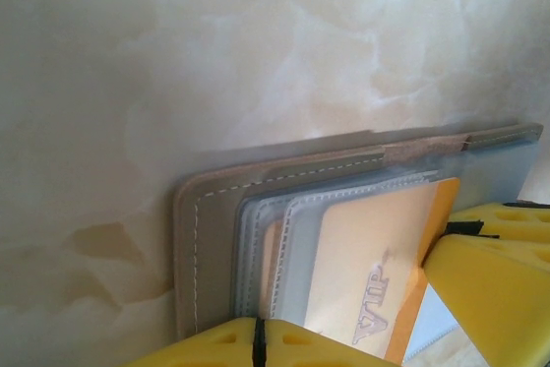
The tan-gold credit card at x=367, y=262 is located 38 mm from the end effector's fingertips.
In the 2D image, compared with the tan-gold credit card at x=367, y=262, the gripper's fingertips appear lower.
